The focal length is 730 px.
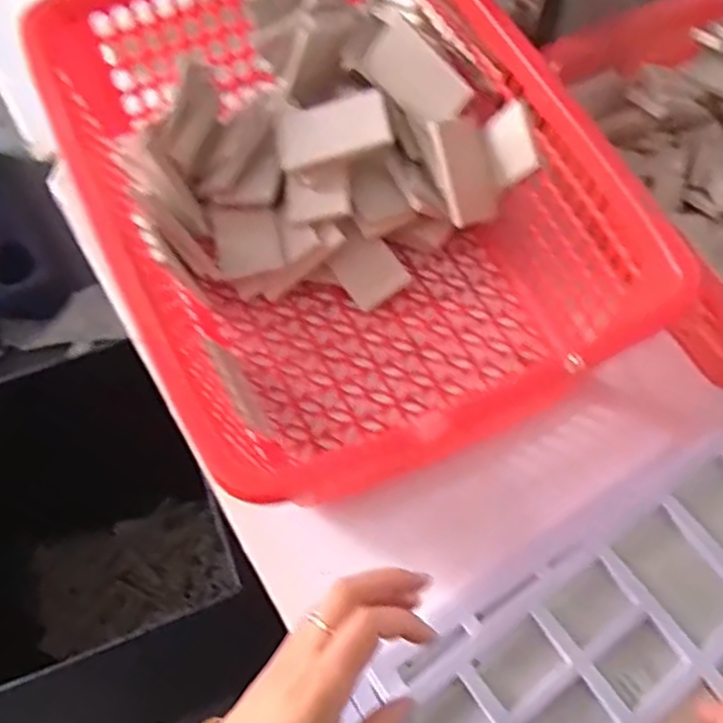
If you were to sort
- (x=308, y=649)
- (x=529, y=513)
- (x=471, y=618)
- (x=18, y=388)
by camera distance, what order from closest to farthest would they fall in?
(x=308, y=649) → (x=471, y=618) → (x=529, y=513) → (x=18, y=388)

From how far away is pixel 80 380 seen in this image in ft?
3.359

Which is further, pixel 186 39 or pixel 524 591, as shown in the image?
pixel 186 39

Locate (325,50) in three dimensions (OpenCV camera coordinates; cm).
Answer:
(-2.8, -26.7, 66.8)

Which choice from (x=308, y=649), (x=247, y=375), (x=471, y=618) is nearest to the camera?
(x=308, y=649)

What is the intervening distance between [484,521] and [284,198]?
13.15 inches

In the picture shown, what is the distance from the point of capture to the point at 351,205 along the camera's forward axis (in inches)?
25.79

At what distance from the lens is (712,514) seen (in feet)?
1.734

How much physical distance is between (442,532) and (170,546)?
30.95 inches

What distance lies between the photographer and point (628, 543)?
0.520 metres

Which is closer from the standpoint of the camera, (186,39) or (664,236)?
(664,236)

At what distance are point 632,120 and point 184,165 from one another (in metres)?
0.405

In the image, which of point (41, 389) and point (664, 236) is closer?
point (664, 236)

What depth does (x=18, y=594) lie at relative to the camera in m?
1.073

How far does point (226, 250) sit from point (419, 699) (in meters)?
0.411

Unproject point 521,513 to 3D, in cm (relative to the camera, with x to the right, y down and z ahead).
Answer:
(13.1, 12.5, 57.3)

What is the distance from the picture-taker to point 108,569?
1.210 meters

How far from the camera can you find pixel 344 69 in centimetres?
74.2

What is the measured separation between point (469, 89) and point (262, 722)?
52.1cm

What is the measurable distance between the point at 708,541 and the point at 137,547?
978 millimetres

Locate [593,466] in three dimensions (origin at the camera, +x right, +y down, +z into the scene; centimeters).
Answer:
(19.6, 8.9, 58.8)

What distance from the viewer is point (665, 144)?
0.691 meters

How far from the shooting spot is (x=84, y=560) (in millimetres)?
1204
